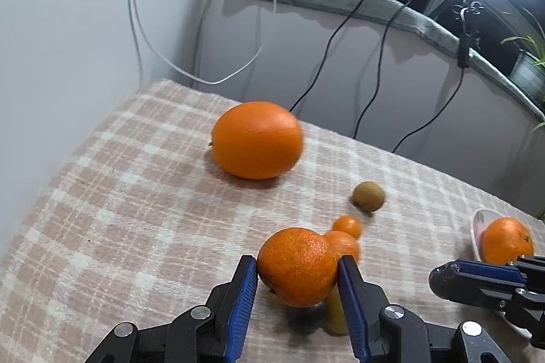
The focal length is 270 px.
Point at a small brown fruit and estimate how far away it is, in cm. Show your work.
Location: (368, 194)
Edge pixels: (356, 186), (381, 206)
Size in the image = sqrt((381 - 356)^2 + (206 - 186)^2) = 32 px
True size ≈ 3.0 cm
Depth = focal length * true size / size in the image = 270 * 3.0 / 32 = 25.3 cm
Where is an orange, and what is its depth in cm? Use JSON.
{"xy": [255, 138], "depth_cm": 19.0}
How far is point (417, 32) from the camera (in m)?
0.350
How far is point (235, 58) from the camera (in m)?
0.425
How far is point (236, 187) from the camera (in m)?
0.212
